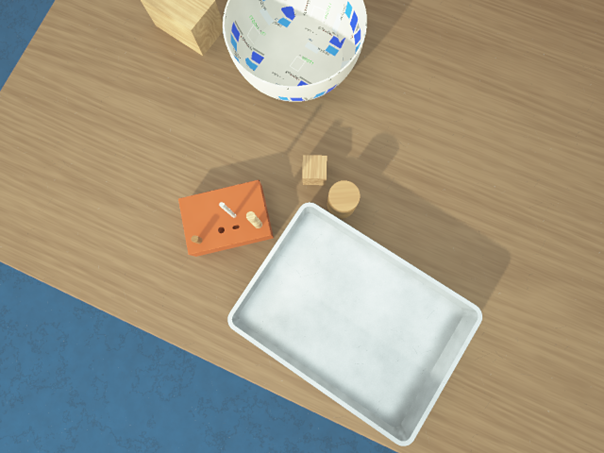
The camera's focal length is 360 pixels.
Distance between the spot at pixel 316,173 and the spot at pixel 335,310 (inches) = 6.3
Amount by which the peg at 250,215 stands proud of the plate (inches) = 2.1
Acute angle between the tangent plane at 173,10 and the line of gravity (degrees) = 89
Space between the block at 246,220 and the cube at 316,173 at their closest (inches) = 2.0
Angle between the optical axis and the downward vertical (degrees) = 9
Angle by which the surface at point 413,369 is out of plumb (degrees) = 90
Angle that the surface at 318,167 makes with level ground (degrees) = 0
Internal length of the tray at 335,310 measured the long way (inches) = 8.6
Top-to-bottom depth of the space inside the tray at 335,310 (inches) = 1.5
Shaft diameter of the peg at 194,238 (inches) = 0.3
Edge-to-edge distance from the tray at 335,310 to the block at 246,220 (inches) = 0.5
